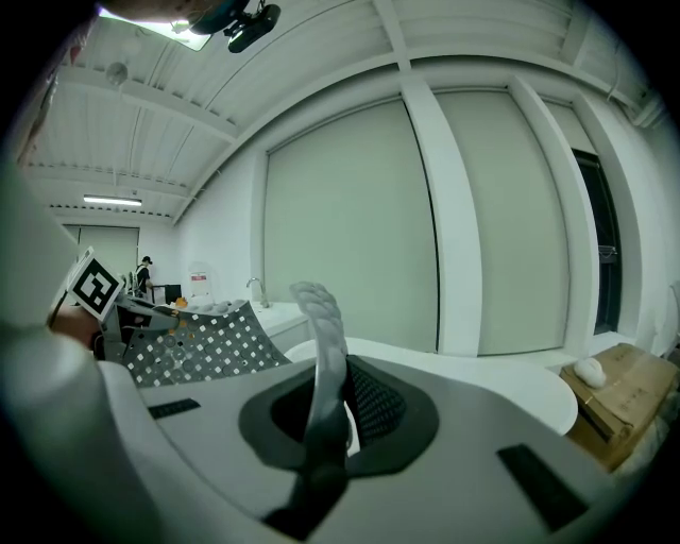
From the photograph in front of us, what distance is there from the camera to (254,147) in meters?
1.52

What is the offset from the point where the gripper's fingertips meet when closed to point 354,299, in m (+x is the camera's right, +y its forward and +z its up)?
(0.101, 1.078, -0.128)

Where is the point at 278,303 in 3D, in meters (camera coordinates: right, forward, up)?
(-0.542, 1.323, -0.247)

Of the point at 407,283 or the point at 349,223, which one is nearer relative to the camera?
the point at 407,283

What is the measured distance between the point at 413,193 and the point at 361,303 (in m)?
0.87

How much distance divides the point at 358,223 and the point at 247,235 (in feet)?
3.80

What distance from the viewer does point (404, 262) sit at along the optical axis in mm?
1039

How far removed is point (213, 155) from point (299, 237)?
85.01 inches

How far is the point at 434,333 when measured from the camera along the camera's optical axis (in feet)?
3.16

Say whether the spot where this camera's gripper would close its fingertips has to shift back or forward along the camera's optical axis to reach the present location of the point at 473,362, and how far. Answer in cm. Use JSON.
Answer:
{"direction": "forward", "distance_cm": 54.6}

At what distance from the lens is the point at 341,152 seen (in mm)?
1211

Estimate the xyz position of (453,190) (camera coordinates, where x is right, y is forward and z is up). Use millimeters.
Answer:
(641, 753, 484)

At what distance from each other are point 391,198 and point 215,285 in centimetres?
235.0

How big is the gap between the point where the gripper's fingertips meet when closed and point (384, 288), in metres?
1.03

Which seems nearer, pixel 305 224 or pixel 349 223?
pixel 349 223

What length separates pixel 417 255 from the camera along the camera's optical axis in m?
1.00

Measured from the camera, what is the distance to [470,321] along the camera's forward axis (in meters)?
0.73

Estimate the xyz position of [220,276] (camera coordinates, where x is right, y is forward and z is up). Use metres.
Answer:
(-1.560, 1.782, -0.025)

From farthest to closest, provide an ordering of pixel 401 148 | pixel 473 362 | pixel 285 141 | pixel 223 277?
pixel 223 277 → pixel 285 141 → pixel 401 148 → pixel 473 362

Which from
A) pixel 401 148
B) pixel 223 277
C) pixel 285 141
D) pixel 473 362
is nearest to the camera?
pixel 473 362

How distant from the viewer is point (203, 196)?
220.0 cm

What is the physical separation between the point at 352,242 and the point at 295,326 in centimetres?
71.0

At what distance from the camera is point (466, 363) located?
0.67 m

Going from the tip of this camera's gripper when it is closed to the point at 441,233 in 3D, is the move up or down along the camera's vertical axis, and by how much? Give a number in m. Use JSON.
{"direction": "up", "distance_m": 0.288}

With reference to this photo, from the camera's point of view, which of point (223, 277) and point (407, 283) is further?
point (223, 277)

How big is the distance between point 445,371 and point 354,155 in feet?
5.44

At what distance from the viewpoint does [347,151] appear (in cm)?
118.5
